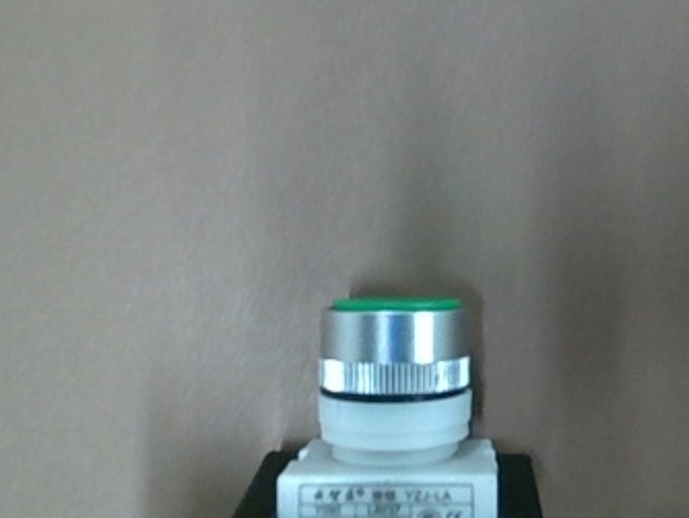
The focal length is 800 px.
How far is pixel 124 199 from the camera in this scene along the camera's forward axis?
17.5cm

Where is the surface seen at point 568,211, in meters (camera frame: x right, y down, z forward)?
(0.046, -0.010, 0.159)

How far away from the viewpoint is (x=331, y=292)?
16.7 centimetres

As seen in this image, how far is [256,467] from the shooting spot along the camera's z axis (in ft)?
0.551

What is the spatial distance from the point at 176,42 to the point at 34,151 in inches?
1.51

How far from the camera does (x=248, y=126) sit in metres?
0.171

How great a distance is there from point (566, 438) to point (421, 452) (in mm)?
33

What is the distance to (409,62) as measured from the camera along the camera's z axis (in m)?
0.166

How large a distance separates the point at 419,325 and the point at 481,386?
0.028 metres

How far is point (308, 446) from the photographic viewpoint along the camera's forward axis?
15.5 centimetres

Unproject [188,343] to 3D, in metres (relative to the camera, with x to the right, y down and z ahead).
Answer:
(-0.031, 0.017, 0.172)

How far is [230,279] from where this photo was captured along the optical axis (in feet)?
0.560

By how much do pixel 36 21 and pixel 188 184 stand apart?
51 mm

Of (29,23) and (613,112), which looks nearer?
(613,112)

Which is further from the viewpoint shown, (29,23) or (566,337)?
(29,23)

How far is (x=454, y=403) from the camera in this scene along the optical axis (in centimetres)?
14.4

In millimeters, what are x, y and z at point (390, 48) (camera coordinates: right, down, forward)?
(10, -45, 167)

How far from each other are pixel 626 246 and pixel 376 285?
0.168 ft

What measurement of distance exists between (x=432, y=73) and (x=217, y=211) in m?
0.053

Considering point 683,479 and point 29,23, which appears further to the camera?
point 29,23

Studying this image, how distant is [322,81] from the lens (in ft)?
0.554
